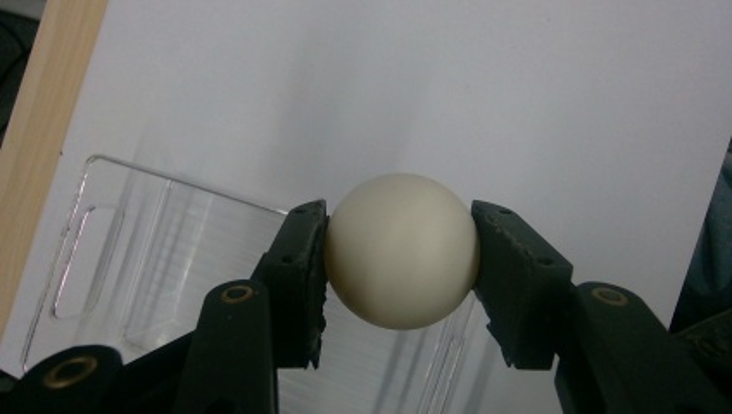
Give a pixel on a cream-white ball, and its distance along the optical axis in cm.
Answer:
(401, 250), 7.1 cm

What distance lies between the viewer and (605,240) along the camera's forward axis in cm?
24.8

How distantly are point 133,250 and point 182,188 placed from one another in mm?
69

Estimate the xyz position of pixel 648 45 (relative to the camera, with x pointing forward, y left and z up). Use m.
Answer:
(0.250, -0.192, 0.108)

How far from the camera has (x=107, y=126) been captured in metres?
0.329

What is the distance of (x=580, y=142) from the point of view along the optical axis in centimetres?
25.5

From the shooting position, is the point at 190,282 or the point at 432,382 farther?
the point at 190,282

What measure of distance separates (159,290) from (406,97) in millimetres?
255

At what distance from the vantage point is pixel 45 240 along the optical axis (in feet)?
1.107

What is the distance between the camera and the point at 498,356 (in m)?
0.258

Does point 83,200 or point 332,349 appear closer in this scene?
point 332,349

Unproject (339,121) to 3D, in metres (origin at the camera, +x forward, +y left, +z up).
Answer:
(0.289, 0.019, 0.065)

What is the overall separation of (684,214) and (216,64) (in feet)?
1.187

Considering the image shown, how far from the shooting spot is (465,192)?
26.8cm

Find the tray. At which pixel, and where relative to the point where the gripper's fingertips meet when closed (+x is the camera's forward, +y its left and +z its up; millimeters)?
(130, 259), offset (205, 211, -39)

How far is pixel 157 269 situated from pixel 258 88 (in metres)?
0.173

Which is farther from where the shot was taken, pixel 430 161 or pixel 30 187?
pixel 30 187

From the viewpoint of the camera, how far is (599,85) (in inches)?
10.01

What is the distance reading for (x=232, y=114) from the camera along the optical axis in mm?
307
